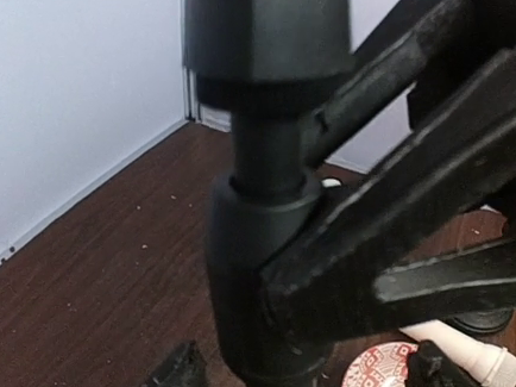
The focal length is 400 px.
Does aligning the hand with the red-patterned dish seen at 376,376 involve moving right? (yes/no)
Yes.
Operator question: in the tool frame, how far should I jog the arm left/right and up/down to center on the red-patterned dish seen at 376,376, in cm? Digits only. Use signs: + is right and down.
(7.2, 27.1)
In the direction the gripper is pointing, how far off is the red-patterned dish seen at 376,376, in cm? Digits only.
17.5
